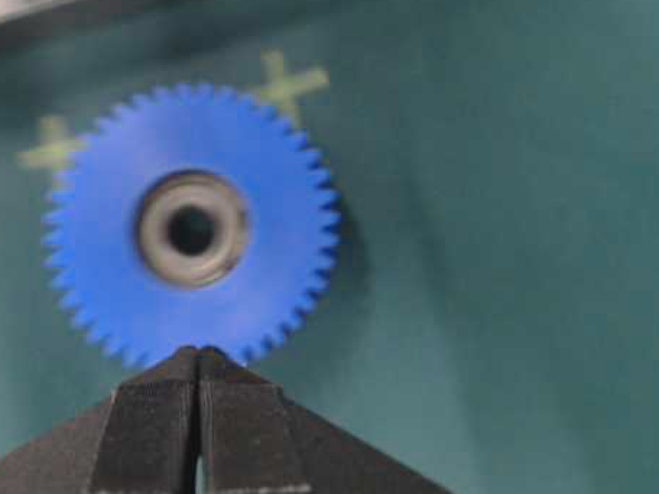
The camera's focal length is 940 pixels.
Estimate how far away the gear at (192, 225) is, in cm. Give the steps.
Real span ≈ 8.6 cm
Endpoints: (48, 246), (338, 205)
Span in pixels = √((338 - 48)² + (246 - 205)²) = 293 px
Distance from the camera = focal length × real span / span in pixels = 940 × 8.6 / 293 = 27.6 cm
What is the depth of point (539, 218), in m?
0.274
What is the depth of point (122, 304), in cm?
26.6
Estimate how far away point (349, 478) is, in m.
0.094
